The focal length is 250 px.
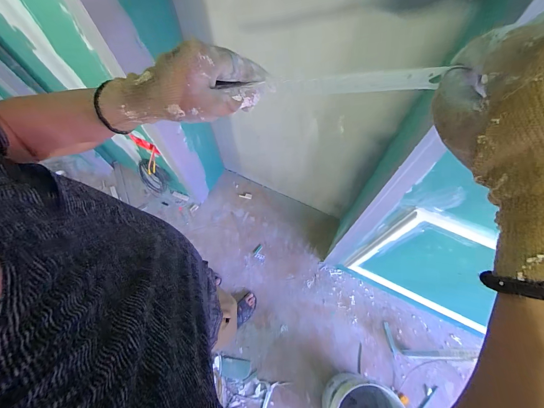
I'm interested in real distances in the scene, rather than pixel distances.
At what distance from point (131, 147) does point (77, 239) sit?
4.473 feet

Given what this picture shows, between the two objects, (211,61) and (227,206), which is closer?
(211,61)

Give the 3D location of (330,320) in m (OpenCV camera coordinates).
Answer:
(0.325, 0.646, 1.399)

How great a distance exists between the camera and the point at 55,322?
0.175 m

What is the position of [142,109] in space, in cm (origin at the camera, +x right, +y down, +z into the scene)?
(-14.9, -10.9, 28.8)

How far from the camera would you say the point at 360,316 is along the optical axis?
144.5cm

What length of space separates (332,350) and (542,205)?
1573mm

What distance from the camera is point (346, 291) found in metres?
1.483

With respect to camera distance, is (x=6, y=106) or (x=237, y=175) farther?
(x=237, y=175)

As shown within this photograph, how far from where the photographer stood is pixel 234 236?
1.665m

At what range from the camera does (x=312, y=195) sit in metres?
1.604

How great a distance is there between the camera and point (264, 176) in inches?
67.74

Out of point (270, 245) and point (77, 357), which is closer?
point (77, 357)

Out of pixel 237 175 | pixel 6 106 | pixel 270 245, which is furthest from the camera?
pixel 237 175

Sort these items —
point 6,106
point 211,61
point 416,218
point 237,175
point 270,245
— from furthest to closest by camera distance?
1. point 237,175
2. point 270,245
3. point 416,218
4. point 6,106
5. point 211,61

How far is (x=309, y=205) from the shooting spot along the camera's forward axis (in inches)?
65.12

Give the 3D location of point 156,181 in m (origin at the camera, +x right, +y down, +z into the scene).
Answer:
(-0.784, -0.156, 1.703)

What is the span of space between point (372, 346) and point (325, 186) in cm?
91.7

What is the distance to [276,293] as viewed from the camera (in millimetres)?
1498

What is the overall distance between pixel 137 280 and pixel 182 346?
3.40 inches

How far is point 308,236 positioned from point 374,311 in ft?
1.884

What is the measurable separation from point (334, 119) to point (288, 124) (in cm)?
27.5

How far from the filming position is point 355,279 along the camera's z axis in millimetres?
1520
